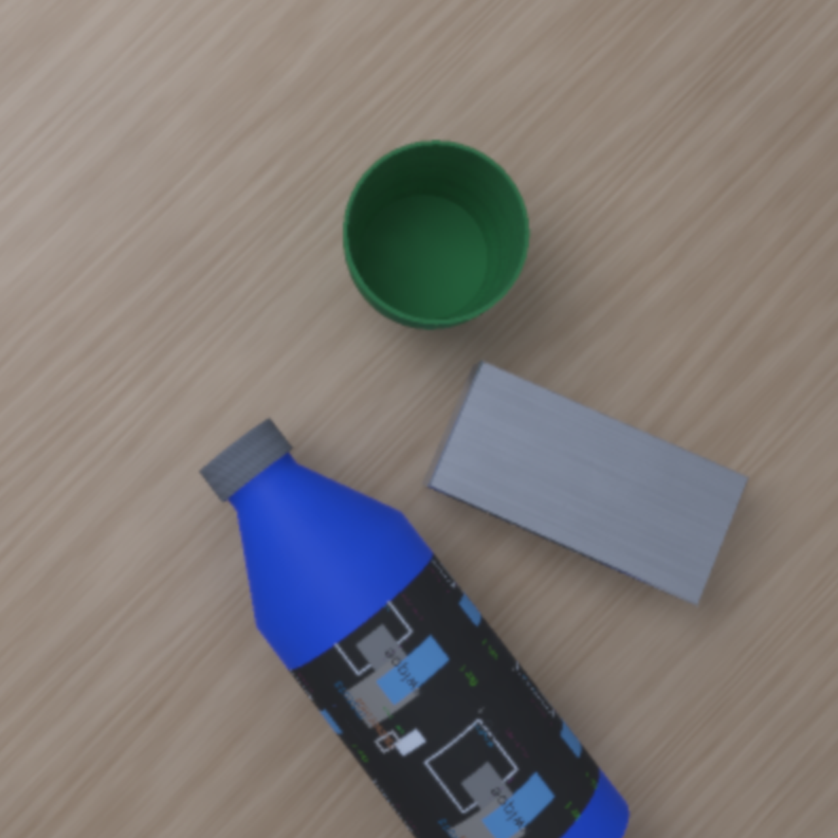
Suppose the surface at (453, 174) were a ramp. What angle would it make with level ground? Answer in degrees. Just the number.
83

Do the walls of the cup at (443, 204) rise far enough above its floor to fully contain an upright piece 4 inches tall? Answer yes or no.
No.

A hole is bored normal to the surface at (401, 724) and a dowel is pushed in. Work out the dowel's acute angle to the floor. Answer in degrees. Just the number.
71

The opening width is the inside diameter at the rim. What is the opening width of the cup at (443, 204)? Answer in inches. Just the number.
2

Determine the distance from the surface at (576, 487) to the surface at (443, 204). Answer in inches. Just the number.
4

